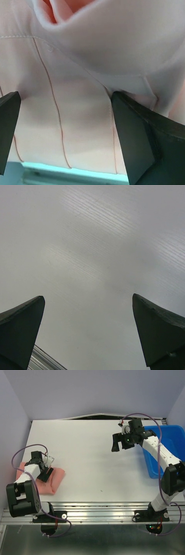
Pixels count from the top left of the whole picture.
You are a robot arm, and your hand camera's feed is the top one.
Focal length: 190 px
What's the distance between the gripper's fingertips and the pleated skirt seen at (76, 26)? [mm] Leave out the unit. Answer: 64
